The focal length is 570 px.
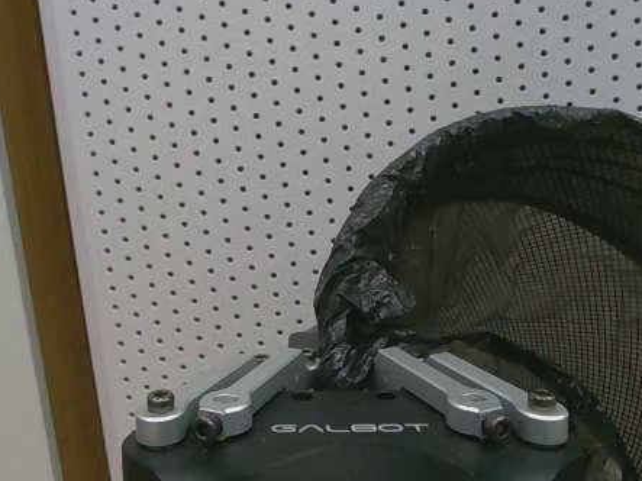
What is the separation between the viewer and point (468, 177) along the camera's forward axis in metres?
0.255

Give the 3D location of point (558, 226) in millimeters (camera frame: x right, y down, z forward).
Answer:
(111, -7, 271)

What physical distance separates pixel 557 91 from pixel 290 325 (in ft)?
0.885

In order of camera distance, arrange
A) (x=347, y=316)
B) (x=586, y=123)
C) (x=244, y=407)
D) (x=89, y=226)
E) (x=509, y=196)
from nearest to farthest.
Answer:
(x=244, y=407) < (x=347, y=316) < (x=586, y=123) < (x=509, y=196) < (x=89, y=226)

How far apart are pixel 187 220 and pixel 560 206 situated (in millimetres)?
284

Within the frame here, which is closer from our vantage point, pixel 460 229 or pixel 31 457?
pixel 460 229

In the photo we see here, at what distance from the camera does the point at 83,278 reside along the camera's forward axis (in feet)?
1.576

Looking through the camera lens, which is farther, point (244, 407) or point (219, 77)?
point (219, 77)

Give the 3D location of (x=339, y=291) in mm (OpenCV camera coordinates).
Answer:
(6, 16, 178)

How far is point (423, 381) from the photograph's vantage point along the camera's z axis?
0.475 feet

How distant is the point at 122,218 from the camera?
45.7 centimetres

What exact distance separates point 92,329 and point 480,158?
14.83 inches

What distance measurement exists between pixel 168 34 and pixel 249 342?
9.89 inches

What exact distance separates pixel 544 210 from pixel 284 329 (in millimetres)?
251

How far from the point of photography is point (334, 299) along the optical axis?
0.586 ft

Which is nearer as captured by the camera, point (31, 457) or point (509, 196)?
point (509, 196)

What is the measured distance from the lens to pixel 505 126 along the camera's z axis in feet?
0.790

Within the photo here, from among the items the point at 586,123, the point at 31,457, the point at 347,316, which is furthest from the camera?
the point at 31,457

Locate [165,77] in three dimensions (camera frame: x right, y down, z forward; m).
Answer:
(-0.120, -0.126, 0.432)

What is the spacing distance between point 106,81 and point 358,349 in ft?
1.171

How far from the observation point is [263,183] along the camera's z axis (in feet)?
1.451

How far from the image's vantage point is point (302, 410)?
0.464ft

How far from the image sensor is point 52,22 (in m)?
0.434
